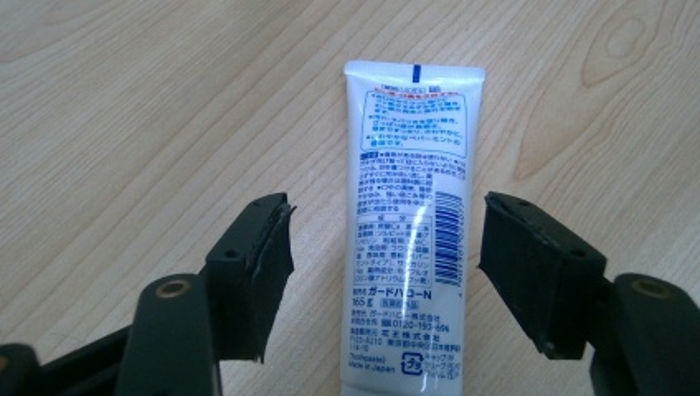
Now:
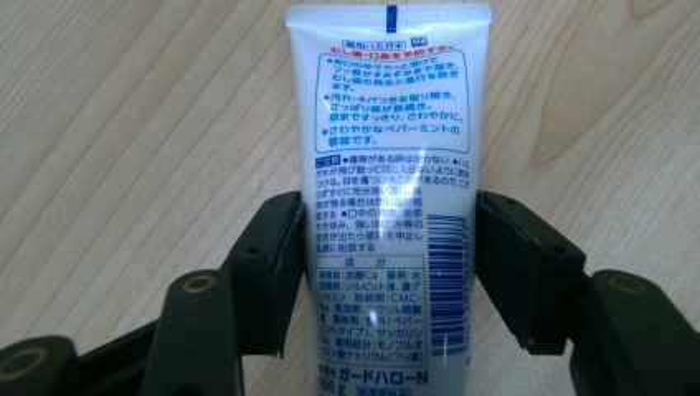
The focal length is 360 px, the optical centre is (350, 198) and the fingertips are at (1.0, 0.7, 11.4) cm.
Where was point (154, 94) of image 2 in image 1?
[245, 112]
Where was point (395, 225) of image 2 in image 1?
[413, 196]
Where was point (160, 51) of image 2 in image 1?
[253, 85]
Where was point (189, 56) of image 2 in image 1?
[272, 89]
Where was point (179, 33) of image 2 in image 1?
[267, 74]
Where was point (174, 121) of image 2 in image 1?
[256, 131]
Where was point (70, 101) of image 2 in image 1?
[184, 112]
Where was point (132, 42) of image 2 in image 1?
[235, 77]
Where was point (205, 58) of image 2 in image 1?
[284, 91]
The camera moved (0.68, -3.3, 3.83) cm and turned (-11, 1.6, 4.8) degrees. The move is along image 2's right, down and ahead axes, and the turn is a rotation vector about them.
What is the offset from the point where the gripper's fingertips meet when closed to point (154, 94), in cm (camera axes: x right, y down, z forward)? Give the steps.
Match in image 1: (245, 112)
Lens distortion: small
With the camera's turn undone = (245, 112) rotated by (11, -1.6, -4.8) degrees = (216, 44)
Disparity in x = 216 - 154 = 62 px
Pixels from centre = 216 - 350 = -134 px
Depth = (focal length * move right - pixels from centre * move ahead) / disparity = (360 * 0.68 - (-134) * 3.83) / 62 = (244.8 - (-513.22)) / 62 = 758.02 / 62 = 12.2 cm
Right of the camera = (x - centre x) * depth / focal length = (154 - 350) * 12.2 / 360 = -6.6 cm
Down from the camera = (y - centre y) * depth / focal length = (94 - 198) * 12.2 / 360 = -3.5 cm
Offset = (right, down, depth) - fingertips = (-6.6, -3.5, 12.2) - (1.0, 0.7, 11.4) = (-7.6, -4.2, 0.8) cm
Is that point where the fingertips would close? no
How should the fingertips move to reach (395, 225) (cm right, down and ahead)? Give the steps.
Match in image 1: (413, 196)
Lens distortion: small
With the camera's turn undone = (413, 196) rotated by (11, -1.6, -4.8) degrees = (401, 121)
Disparity in y = 121 - 225 = -104 px
Pixels from centre = 121 - 198 = -77 px
Depth = (focal length * move down - pixels from centre * move ahead) / disparity = (360 * (-3.3) - (-77) * 3.83) / (-104) = (-1188 - (-294.91)) / (-104) = -893.09 / (-104) = 8.6 cm
Right of the camera = (x - centre x) * depth / focal length = (395 - 350) * 8.6 / 360 = 1.1 cm
Down from the camera = (y - centre y) * depth / focal length = (225 - 198) * 8.6 / 360 = 0.6 cm
Offset = (right, down, depth) - fingertips = (1.1, 0.6, 8.6) - (1.0, 0.7, 11.4) = (0.1, -0.1, -2.8) cm
Is that point where the fingertips would close? maybe
